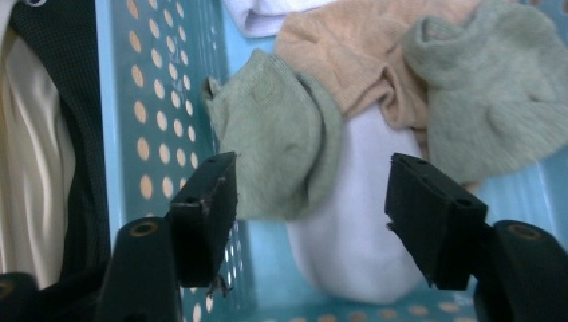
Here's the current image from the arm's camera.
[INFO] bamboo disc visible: No
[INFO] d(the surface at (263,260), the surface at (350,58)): 4.9 inches
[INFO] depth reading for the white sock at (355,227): 5.8 inches
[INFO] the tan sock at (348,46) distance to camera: 6.6 inches
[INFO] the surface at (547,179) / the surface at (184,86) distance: 8.1 inches
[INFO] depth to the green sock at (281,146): 5.3 inches
